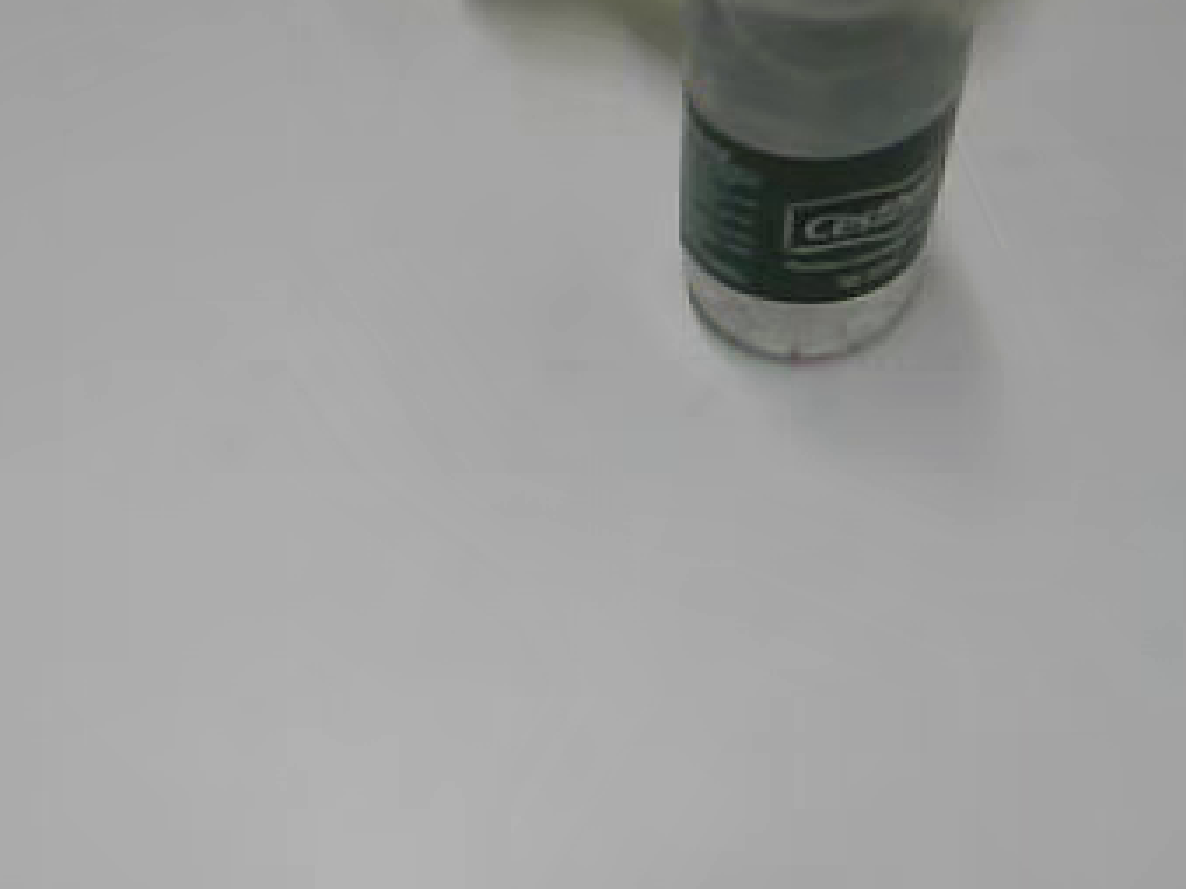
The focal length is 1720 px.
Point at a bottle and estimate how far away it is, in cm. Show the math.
Pixel: (827, 8)
Edge pixels: (688, 76), (961, 83)
Span in the image = √((961 - 688)² + (83 - 76)²) = 273 px
Physical span ≈ 5.8 cm
Distance = focal length × physical span / span in the image = 1720 × 5.8 / 273 = 36.5 cm
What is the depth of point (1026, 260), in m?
0.447
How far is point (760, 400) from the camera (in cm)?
43.1
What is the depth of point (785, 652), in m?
0.397
